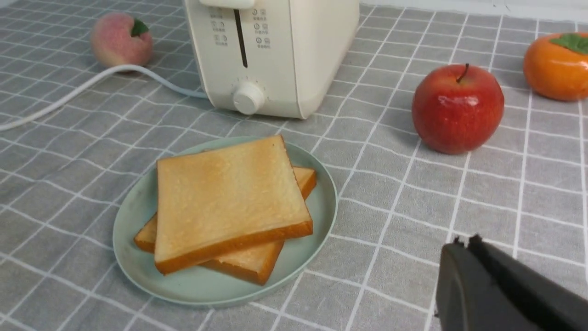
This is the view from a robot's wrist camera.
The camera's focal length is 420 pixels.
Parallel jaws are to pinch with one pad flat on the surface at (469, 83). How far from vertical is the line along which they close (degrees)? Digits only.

11

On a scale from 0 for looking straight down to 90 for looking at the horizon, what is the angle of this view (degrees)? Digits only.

49

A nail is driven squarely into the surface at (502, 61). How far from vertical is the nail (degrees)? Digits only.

0

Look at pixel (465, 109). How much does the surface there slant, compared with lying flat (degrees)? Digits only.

53

